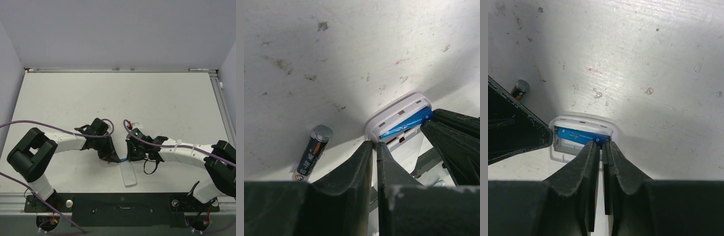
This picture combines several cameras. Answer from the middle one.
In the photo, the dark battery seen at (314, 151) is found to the left of the gripper.
